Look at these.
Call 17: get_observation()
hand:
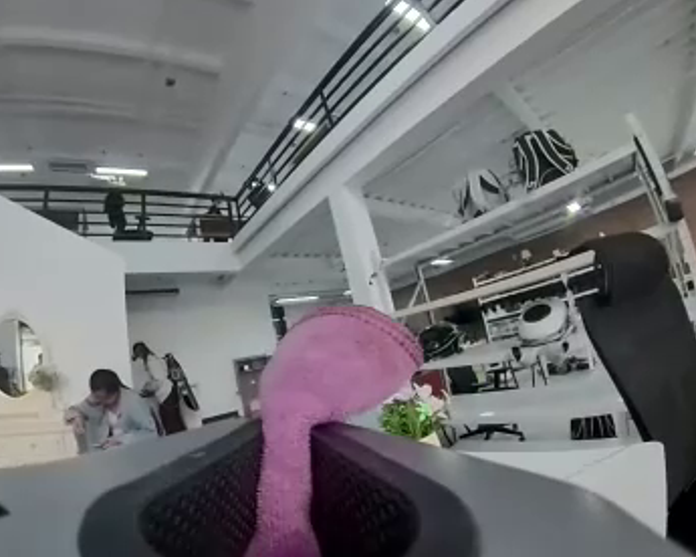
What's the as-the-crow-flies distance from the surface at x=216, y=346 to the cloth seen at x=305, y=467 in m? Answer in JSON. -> {"result_m": 5.34}
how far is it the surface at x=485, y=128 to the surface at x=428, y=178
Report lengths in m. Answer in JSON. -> {"result_m": 0.94}
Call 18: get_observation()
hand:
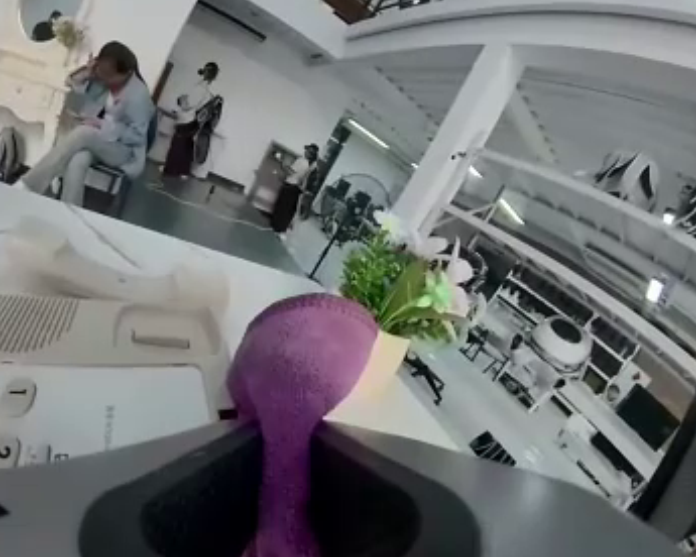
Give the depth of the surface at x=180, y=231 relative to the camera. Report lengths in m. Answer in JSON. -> {"result_m": 2.42}
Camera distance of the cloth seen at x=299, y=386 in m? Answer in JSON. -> {"result_m": 0.10}
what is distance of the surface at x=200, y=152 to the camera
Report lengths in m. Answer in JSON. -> {"result_m": 3.77}
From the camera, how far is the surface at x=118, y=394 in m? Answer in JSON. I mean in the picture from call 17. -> {"result_m": 1.52}
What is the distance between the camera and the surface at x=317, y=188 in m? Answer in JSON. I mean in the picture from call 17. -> {"result_m": 2.96}
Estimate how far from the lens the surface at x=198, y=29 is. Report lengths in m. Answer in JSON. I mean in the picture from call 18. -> {"result_m": 3.12}
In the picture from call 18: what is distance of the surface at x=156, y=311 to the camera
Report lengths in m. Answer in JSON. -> {"result_m": 0.16}
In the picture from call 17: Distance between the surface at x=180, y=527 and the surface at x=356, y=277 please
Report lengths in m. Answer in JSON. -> {"result_m": 2.55}
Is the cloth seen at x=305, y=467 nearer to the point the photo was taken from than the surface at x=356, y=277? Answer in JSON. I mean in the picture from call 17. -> {"result": true}
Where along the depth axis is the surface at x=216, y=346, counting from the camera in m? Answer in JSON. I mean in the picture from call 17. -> {"result_m": 4.83}
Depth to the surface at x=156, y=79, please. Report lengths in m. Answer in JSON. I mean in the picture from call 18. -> {"result_m": 1.60}
